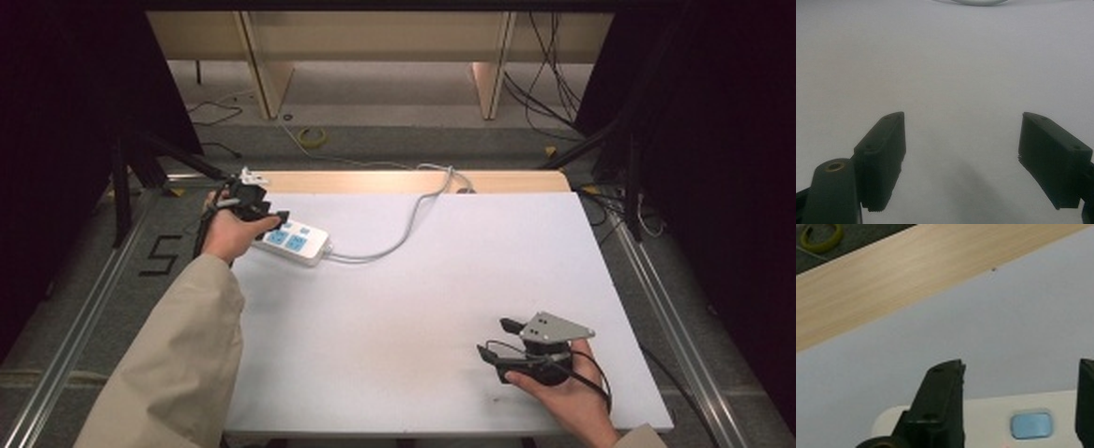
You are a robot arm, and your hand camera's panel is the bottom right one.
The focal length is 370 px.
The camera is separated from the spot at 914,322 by 24 centimetres.
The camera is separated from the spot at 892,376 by 22 centimetres.
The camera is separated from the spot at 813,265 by 136 centimetres.
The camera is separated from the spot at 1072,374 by 20 centimetres.
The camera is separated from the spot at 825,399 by 22 centimetres.
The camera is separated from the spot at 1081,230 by 28 centimetres.
